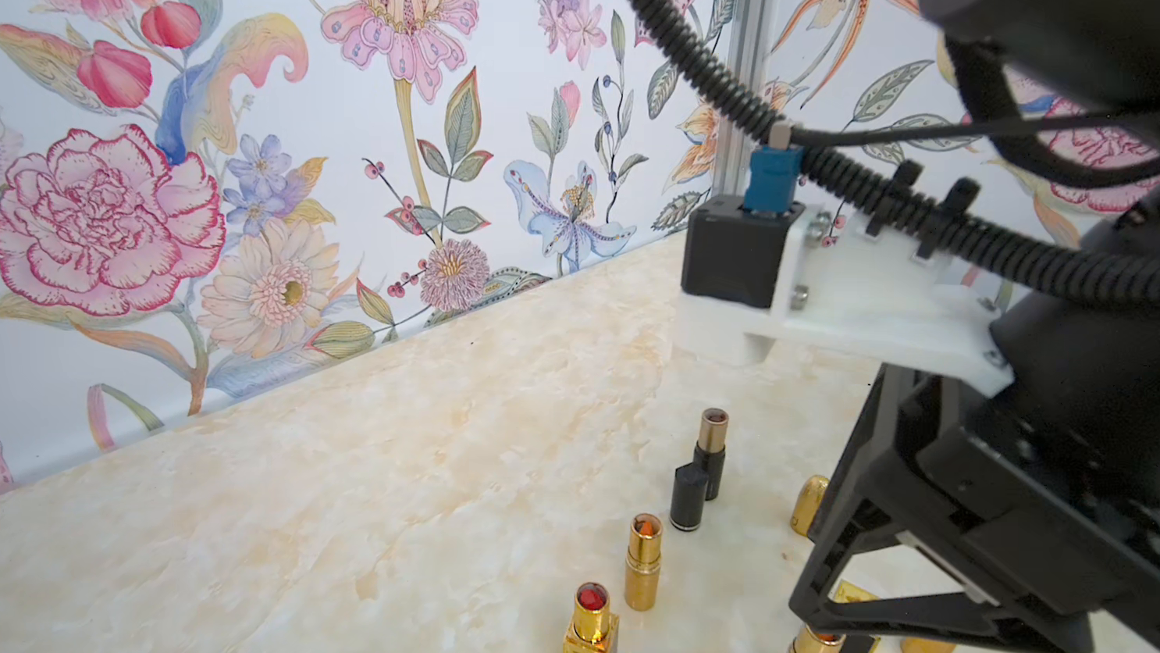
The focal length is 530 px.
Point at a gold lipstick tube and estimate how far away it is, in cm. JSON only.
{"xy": [645, 534], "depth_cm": 28.3}
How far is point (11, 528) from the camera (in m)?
0.382
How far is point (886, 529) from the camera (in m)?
0.152
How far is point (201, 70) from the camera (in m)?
0.411
